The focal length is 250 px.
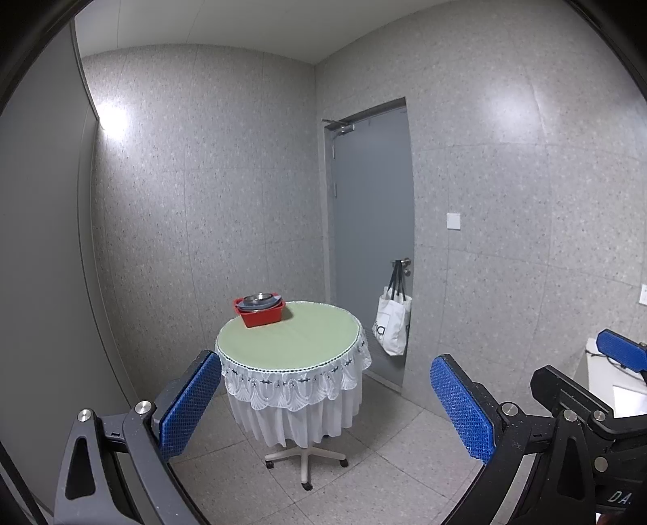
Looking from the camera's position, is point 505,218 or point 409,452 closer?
point 505,218

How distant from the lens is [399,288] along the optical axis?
1.644 metres

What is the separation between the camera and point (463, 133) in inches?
41.59

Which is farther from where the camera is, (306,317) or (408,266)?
(408,266)

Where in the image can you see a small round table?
(291, 335)

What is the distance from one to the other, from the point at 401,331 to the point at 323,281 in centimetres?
95.8

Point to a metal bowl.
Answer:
(259,301)

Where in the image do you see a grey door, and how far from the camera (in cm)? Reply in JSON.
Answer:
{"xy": [370, 242], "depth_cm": 181.2}

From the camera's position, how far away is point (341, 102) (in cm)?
171.5

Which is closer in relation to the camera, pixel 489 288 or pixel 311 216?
pixel 489 288

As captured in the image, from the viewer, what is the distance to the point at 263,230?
1911 mm

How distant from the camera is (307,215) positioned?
212.9cm

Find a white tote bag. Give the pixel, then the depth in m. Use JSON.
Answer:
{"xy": [391, 323], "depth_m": 1.636}

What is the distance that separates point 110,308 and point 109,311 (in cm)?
2.4

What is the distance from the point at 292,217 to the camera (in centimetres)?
204.5

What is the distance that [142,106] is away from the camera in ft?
3.576

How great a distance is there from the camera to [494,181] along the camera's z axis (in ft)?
3.290

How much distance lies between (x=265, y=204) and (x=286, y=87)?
1.094 meters

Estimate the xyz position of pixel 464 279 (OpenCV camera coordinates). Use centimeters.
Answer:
(79.4, 0.4, 126.2)

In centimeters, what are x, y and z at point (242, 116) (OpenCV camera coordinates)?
(-61.0, -124.0, 156.5)

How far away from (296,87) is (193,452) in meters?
2.902
